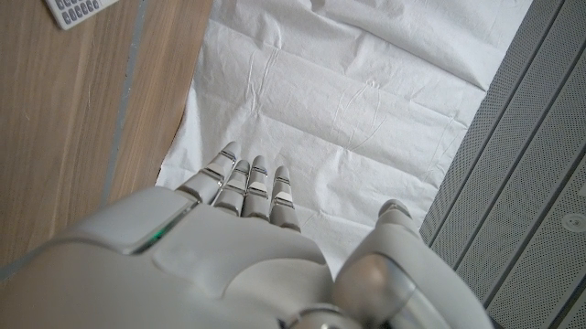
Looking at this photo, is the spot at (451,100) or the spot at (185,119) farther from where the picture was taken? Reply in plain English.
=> Probably the spot at (451,100).
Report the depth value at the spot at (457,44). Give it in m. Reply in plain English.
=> The camera is 0.605 m from the spot at (457,44).
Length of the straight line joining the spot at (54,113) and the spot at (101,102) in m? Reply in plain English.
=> Roughly 0.064 m.
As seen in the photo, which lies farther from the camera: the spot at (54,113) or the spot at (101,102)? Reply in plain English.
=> The spot at (101,102) is farther.
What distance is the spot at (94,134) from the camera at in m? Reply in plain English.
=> That's 0.296 m.
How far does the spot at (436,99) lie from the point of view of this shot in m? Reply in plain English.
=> About 0.649 m.
